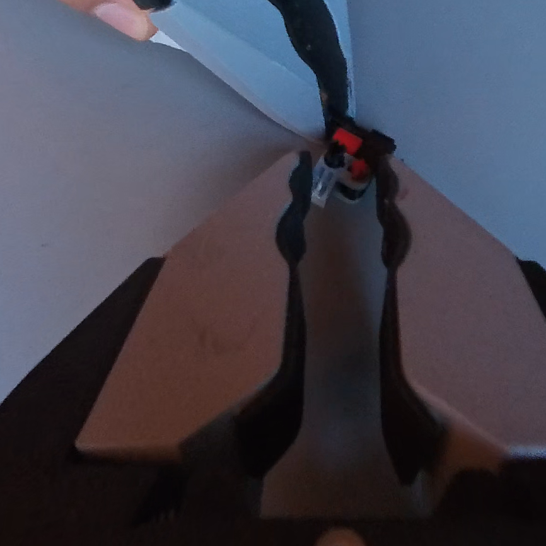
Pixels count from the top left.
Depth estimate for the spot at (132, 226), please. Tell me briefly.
Close to 6.3 inches.
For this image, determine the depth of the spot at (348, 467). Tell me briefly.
Close to 5.7 inches.
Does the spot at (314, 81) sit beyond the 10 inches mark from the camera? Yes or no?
No.
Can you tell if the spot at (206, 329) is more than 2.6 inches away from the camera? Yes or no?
Yes.
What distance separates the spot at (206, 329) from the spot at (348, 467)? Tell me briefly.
The distance is about 3.2 inches.
